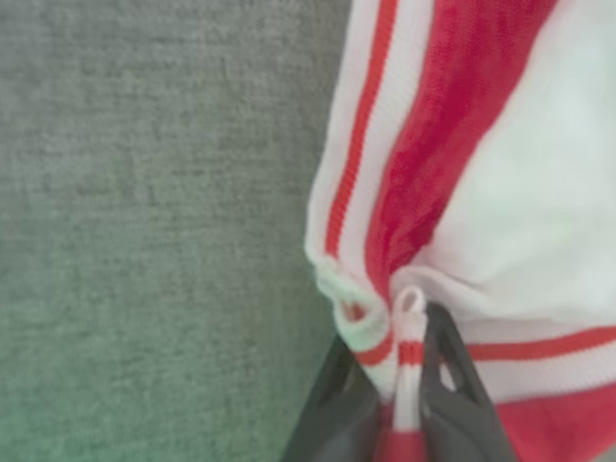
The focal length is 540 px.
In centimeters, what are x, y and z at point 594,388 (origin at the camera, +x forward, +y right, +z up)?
(9.2, 5.3, -2.9)

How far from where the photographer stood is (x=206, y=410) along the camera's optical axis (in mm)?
88

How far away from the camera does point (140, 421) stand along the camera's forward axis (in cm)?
8.6

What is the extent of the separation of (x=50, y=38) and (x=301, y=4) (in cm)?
3.5

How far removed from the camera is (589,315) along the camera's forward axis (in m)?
0.090

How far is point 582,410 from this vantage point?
3.63 inches

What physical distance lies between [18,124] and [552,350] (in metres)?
0.090

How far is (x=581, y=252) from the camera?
88mm

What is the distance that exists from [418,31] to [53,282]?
0.065m

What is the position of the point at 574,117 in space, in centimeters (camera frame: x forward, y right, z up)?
(8.6, 4.4, 1.9)

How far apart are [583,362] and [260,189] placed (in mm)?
65

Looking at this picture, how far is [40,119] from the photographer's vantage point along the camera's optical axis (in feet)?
0.268

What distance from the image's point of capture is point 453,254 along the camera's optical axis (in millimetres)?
87

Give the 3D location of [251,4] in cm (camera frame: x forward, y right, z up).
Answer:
(8.6, -0.8, 3.4)

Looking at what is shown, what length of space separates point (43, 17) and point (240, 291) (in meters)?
0.046

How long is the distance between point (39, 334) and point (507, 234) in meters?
0.072

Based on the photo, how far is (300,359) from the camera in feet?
0.295

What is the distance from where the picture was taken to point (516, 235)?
3.43 inches
